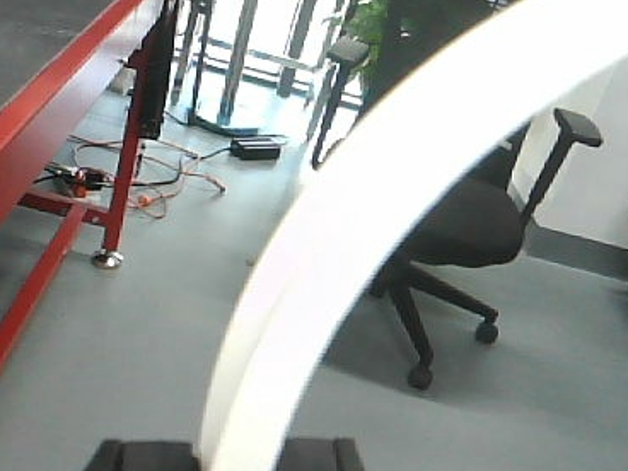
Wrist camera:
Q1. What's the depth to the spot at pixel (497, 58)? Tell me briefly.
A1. Roughly 93 millimetres from the viewpoint.

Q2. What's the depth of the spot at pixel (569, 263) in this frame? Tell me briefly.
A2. Depth: 2766 millimetres.

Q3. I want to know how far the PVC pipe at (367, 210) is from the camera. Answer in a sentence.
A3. It's about 89 millimetres away.

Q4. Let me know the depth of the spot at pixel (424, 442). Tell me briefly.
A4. Looks like 1787 millimetres.

